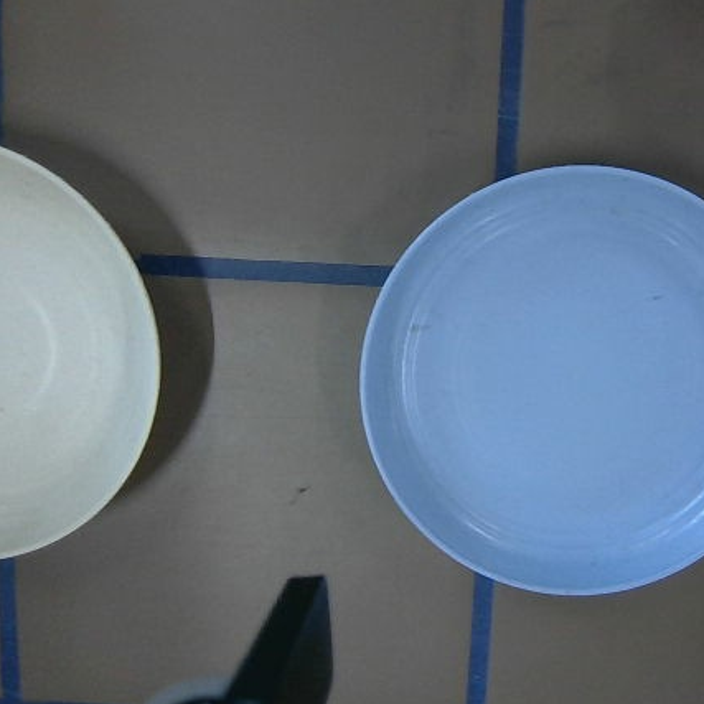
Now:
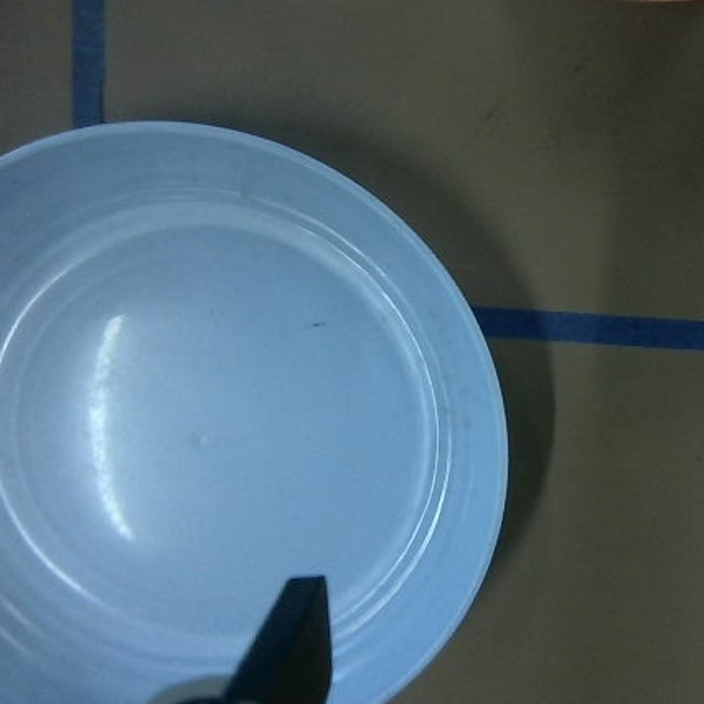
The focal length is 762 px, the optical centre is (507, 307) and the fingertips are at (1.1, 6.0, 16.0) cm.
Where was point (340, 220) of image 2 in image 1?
[681, 225]
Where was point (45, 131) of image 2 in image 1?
[477, 171]
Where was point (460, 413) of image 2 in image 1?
out of view
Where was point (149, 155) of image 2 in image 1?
[558, 187]
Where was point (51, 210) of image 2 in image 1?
[488, 223]
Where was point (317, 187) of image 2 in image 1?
[672, 204]
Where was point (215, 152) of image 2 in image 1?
[603, 183]
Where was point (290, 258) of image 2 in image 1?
[638, 251]
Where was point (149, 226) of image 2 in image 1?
[545, 233]
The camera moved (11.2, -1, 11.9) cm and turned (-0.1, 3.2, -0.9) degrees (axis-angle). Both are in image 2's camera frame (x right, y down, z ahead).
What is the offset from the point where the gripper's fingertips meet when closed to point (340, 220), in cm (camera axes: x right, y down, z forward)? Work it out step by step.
Match in image 1: (681, 225)
Lens distortion: small
Corrected for the turn = (681, 225) rotated by (0.1, -3.2, 0.9) degrees = (638, 227)
Parallax in x = 638 − 340 = 298 px
Pixels from centre = 638 − 507 = 131 px
Depth = (focal length × move right − pixels from centre × move ahead) ÷ parallax = (762 × 11.2 − 131 × 11.9) ÷ 298 = (8534.4 − 1558.9) ÷ 298 = 6975.5 ÷ 298 = 23.4 cm
Right of the camera = (x − centre x) × depth ÷ focal length = (340 − 507) × 23.4 ÷ 762 = -5.1 cm
Down from the camera = (y − centre y) × depth ÷ focal length = (220 − 307) × 23.4 ÷ 762 = -2.7 cm
From the fingertips = (right, down, depth) − fingertips = (-5.1, -2.7, 23.4) − (1.1, 6.0, 16.0) = (-6.2, -8.7, 7.4) cm
Between the fingers? no
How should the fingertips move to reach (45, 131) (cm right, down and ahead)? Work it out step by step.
Match in image 1: (477, 171)
Lens distortion: small
Corrected for the turn = (477, 171) rotated by (0.1, -3.2, 0.9) degrees = (436, 168)
Parallax in x = 436 − 45 = 391 px
Pixels from centre = 436 − 507 = -71 px
Depth = (focal length × move right − pixels from centre × move ahead) ÷ parallax = (762 × 11.2 − (-71) × 11.9) ÷ 391 = (8534.4 − (-844.9)) ÷ 391 = 9379.3 ÷ 391 = 24.0 cm
Right of the camera = (x − centre x) × depth ÷ focal length = (45 − 507) × 24.0 ÷ 762 = -14.6 cm
Down from the camera = (y − centre y) × depth ÷ focal length = (131 − 307) × 24.0 ÷ 762 = -5.5 cm
From the fingertips = (right, down, depth) − fingertips = (-14.6, -5.5, 24.0) − (1.1, 6.0, 16.0) = (-15.7, -11.5, 8.0) cm
Between the fingers? no
